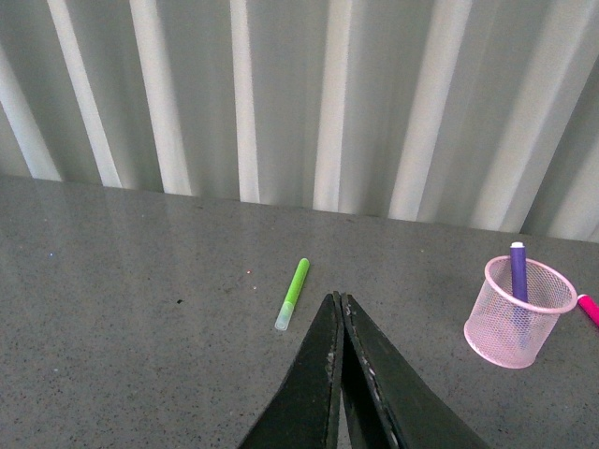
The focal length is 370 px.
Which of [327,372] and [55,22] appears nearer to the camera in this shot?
[327,372]

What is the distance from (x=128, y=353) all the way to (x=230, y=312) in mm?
123

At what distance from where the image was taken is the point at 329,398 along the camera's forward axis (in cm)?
6.3

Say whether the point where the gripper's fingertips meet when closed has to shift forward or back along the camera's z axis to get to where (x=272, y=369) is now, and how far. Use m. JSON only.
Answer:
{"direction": "forward", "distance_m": 0.300}

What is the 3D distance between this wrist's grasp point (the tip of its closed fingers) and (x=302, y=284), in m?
0.425

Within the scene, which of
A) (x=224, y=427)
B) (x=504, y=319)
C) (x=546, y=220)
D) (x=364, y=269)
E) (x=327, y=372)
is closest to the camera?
(x=327, y=372)

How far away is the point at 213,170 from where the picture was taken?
737mm

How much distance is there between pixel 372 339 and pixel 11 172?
955mm

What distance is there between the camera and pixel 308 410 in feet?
0.199

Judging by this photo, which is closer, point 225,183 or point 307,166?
point 307,166

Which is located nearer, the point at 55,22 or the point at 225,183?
the point at 55,22

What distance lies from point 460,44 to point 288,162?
1.087 feet

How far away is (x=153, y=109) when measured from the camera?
642 millimetres

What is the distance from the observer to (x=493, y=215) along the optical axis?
2.197 ft

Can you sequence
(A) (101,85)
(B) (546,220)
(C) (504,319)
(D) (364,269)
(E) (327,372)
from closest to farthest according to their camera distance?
(E) (327,372) → (C) (504,319) → (D) (364,269) → (A) (101,85) → (B) (546,220)

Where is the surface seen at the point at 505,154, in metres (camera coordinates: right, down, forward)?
(0.344, -0.125, 0.617)

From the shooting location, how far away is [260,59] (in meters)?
0.569

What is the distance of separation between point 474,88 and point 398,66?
123mm

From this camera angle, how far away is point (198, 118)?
0.670 m

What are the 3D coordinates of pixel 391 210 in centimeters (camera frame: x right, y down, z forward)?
(17.4, -3.8, 70.6)

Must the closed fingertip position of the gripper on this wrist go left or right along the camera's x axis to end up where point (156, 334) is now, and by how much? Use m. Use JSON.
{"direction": "left", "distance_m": 0.176}

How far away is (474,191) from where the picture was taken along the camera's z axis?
68.8 centimetres

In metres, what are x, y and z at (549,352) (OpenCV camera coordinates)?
(0.297, 0.145, 0.439)

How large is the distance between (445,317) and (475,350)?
57 millimetres

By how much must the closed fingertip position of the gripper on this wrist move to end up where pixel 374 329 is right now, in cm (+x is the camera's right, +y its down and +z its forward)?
(0.8, 0.1, -1.9)

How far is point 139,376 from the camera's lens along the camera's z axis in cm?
38.7

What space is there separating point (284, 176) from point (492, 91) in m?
0.373
